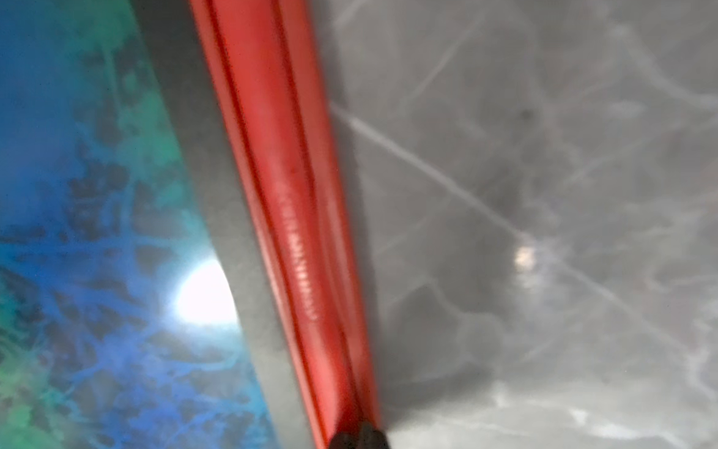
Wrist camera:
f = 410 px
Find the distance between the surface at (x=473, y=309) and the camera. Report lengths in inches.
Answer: 3.5 in
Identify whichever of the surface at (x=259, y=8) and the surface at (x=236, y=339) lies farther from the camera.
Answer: The surface at (x=236, y=339)
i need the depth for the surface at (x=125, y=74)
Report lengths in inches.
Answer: 2.7 in
